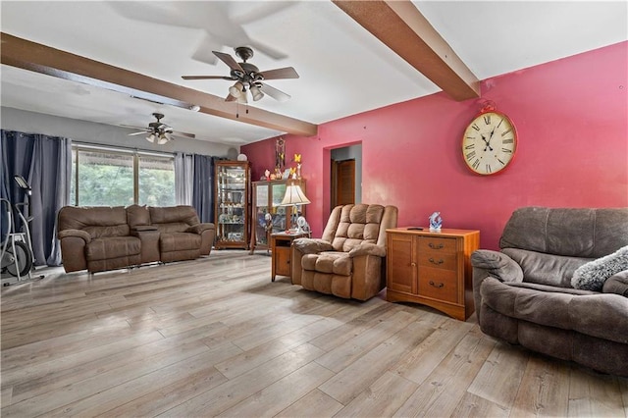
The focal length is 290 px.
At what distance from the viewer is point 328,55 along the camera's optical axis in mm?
2801

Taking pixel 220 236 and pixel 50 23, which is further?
pixel 220 236

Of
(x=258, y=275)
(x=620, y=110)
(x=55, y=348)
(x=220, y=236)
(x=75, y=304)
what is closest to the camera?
(x=55, y=348)

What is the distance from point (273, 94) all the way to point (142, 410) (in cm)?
286

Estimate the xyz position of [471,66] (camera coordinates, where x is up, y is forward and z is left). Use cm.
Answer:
(147, 296, -162)

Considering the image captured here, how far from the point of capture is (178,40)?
2.57 meters

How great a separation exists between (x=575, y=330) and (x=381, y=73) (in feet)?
9.12

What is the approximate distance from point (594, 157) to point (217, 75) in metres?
3.89

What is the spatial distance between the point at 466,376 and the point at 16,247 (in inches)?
214

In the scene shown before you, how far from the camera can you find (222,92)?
3.85 meters

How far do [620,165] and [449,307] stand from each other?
194 centimetres

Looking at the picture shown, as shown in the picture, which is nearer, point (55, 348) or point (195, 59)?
point (55, 348)

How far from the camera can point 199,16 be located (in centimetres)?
224

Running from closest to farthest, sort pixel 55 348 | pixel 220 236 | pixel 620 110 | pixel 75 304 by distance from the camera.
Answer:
pixel 55 348 → pixel 620 110 → pixel 75 304 → pixel 220 236

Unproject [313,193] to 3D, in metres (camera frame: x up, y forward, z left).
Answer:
(0.28, 5.38, 0.01)

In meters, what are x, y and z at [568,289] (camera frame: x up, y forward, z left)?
(-0.57, 2.01, -1.79)

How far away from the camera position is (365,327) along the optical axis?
243 cm

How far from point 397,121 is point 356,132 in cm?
75

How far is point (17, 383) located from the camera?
1.66 meters

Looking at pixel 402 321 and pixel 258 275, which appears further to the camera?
pixel 258 275

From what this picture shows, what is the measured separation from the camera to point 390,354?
1.98 m

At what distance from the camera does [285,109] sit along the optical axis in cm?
446

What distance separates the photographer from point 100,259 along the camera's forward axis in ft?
14.0
